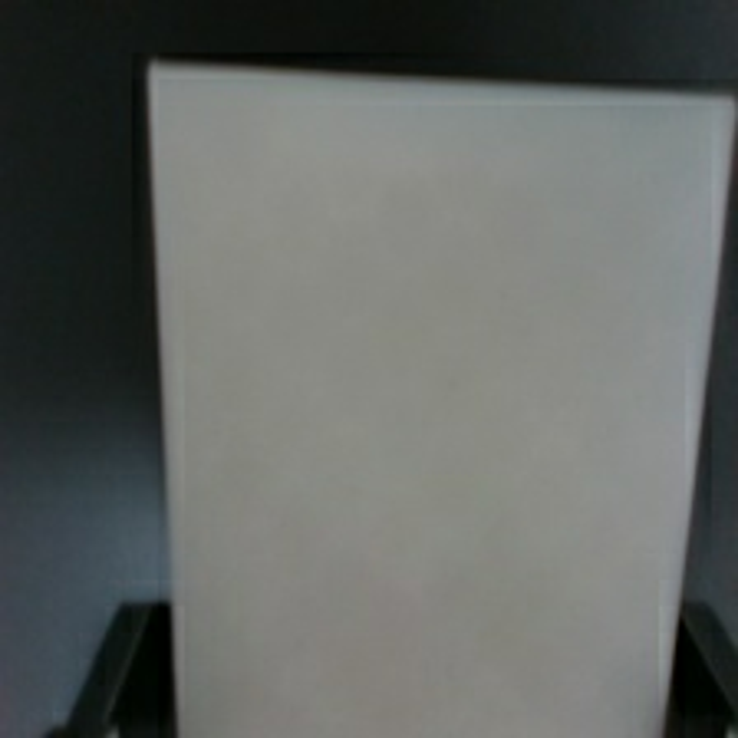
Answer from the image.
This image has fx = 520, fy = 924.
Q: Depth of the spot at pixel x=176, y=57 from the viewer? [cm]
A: Around 8.2 centimeters.
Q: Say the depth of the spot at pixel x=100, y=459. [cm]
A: Around 9.2 centimeters.
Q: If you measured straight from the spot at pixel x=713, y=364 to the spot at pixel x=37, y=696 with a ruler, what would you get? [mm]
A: Around 127 millimeters.
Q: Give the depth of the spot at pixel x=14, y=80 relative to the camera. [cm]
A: Around 8.2 centimeters.
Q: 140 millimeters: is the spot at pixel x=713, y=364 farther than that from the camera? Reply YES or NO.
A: NO.
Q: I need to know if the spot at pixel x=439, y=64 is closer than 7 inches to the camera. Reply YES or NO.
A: YES.
